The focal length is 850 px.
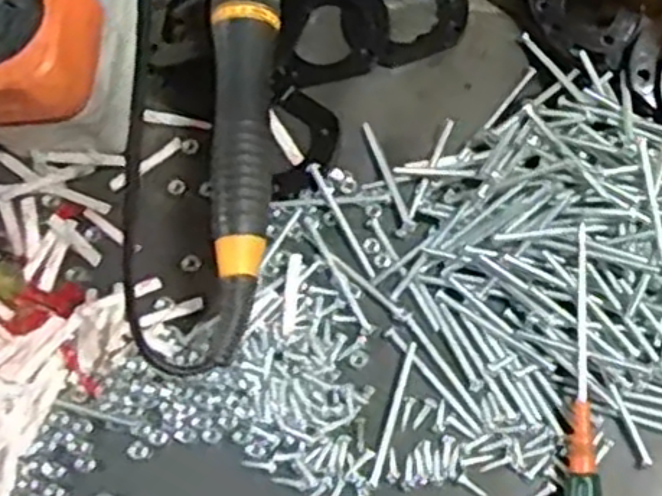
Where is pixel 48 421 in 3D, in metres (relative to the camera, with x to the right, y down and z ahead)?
(-0.104, 0.066, 0.386)

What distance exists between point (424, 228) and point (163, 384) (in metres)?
0.12

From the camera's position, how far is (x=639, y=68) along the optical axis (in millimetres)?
358

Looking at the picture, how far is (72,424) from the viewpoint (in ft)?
1.26

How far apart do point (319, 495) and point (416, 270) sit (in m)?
0.10

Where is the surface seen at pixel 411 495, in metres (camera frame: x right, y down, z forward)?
(0.034, 0.095, 0.348)

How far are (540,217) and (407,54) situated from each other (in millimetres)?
109

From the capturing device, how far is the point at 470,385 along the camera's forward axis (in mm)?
354

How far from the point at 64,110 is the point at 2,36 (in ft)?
0.12

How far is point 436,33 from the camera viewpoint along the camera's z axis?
406 mm

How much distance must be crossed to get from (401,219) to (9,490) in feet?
0.59

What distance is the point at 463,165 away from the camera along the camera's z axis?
0.38 metres

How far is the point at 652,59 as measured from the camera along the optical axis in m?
0.36

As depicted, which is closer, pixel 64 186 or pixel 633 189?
pixel 633 189

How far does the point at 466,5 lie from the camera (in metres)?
0.40

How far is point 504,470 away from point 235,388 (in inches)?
4.42

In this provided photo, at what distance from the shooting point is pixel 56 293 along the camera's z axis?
0.40 metres

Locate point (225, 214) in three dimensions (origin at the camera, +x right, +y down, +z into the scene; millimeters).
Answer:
(-34, -13, 316)

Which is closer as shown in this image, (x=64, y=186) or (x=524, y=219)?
(x=524, y=219)

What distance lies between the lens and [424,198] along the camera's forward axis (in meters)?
0.38
